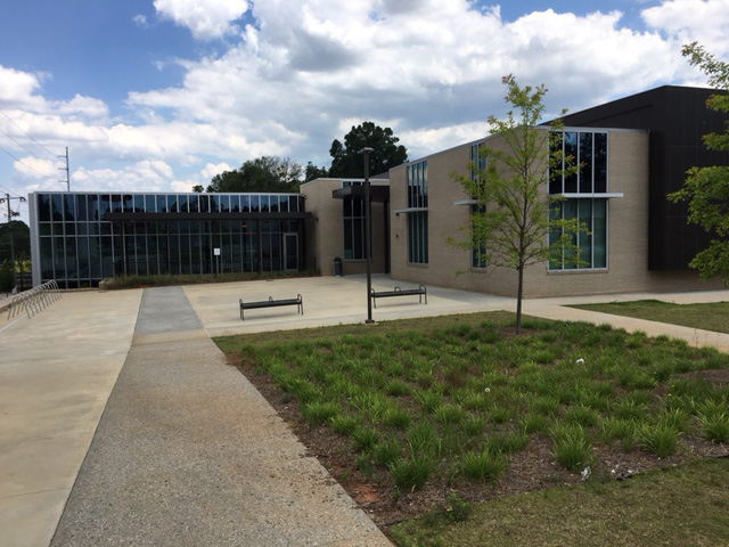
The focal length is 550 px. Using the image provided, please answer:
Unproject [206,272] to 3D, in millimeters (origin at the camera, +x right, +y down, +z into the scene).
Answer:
(-9728, -35, 34062)

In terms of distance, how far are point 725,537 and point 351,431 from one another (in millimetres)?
3172

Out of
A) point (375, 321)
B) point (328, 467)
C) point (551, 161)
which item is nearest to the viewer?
point (328, 467)

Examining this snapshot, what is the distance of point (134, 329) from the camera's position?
1439cm

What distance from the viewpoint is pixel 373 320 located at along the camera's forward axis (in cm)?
1399

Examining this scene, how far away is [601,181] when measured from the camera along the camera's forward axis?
19094mm

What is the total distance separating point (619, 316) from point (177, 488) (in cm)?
1195

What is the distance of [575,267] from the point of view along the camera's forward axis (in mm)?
19109

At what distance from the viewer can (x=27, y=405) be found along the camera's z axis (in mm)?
7336

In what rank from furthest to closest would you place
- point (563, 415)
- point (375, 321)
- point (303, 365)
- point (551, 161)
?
point (375, 321), point (551, 161), point (303, 365), point (563, 415)

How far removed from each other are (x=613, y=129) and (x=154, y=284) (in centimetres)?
2361

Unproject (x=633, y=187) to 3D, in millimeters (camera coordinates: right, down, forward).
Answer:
(9556, -3050, 19594)

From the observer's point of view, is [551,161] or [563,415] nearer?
[563,415]

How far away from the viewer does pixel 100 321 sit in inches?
636

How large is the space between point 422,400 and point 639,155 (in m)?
16.9

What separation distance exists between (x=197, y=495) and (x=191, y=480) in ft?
1.07

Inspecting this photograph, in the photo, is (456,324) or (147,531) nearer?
(147,531)

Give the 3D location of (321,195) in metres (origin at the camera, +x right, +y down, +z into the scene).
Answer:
(-2.60, -4.76, 33.69)

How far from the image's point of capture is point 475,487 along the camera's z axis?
429 centimetres

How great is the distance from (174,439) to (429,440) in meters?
2.64

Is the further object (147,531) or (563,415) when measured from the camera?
(563,415)

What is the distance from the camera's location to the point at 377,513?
400 cm

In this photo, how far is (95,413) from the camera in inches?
268
